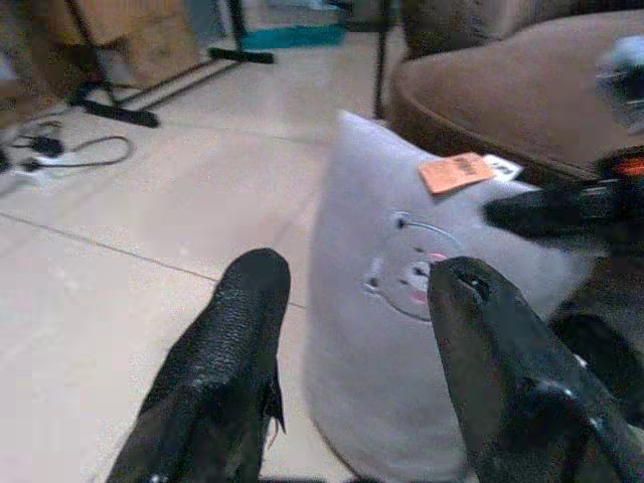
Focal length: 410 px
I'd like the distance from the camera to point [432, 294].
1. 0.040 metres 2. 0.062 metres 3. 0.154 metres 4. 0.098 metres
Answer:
4
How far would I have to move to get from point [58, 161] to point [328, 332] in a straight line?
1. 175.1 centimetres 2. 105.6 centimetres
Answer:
2
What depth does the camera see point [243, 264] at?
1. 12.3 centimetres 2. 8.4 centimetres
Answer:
2
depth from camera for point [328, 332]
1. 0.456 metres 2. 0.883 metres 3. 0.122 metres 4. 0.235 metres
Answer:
1
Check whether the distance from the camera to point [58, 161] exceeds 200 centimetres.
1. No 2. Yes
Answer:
1
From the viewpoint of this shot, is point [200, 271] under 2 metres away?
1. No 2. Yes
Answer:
2
